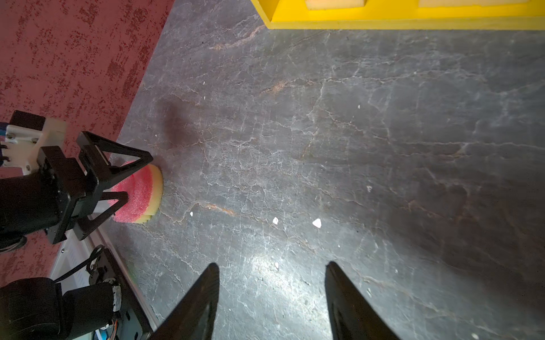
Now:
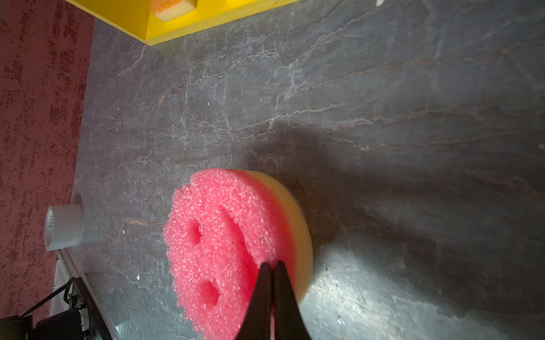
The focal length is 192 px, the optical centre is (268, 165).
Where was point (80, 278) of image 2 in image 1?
[108, 249]
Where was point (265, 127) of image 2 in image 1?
[453, 149]
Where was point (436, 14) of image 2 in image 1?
out of view
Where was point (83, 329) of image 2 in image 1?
[115, 309]
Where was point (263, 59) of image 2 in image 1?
[457, 77]
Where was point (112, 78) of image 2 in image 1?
[198, 49]
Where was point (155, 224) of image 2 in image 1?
[248, 216]
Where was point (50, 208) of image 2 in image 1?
hidden
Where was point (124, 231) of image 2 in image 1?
[193, 214]
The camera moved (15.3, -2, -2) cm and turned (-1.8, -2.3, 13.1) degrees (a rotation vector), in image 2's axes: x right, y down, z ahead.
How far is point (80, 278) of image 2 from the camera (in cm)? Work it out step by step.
In image 1: (108, 249)
Lens distortion: small, but non-square pixels can throw off triangulation
Estimated depth ≈ 42.2 cm
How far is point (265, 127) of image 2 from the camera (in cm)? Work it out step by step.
In image 1: (453, 149)
Lens distortion: small
Corrected for the turn = (453, 149) rotated by (1.8, 2.3, -13.1) degrees = (460, 98)
Parallax in x = 460 - 265 = 195 px
Pixels from centre = 460 - 268 = 192 px
Depth = (focal length × move right - pixels from centre × move ahead) / parallax = (192 × 15.3 - 192 × (-2)) / 195 = (2937.6 - (-384)) / 195 = 3321.6 / 195 = 17.0 cm
